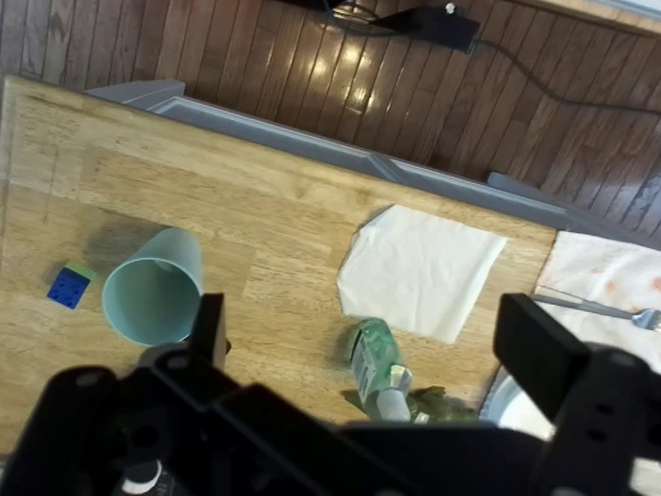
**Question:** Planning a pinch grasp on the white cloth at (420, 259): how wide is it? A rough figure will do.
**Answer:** About 17 cm.

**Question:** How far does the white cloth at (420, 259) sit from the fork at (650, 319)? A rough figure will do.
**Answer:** About 28 cm.

